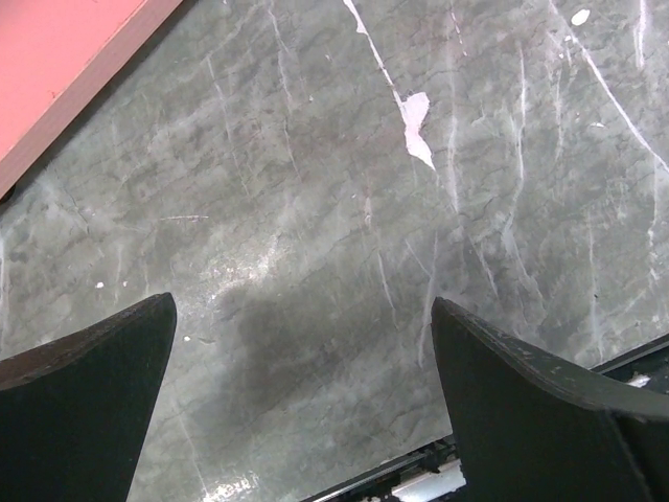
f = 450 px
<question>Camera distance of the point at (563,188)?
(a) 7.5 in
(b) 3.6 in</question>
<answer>a</answer>
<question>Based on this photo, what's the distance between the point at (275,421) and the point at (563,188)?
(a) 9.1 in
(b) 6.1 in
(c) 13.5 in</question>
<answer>b</answer>
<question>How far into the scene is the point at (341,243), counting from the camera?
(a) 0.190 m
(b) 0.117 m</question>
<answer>a</answer>
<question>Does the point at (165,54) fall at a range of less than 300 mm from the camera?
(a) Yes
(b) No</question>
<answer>a</answer>
